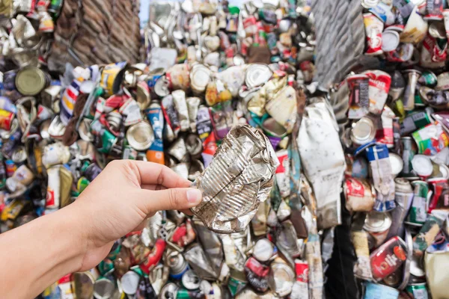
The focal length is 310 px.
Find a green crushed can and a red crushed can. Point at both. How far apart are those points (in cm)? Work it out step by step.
Green crushed can: pixel (418, 204), depth ≈ 68.6 cm
Red crushed can: pixel (388, 258), depth ≈ 67.6 cm
Offset across the image ≈ 13.7 cm
Depth offset = 68.6 - 67.6 = 1.0 cm
Total distance = √(offset across the image² + depth offset²) = √(13.7² + 1.0²) = 13.7 cm
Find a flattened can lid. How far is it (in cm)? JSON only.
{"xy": [31, 81], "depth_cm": 78.4}
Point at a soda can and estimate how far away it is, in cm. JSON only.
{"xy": [382, 177], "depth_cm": 68.6}
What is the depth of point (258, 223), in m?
0.678
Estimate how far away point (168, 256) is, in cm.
69.2
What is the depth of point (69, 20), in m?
0.900
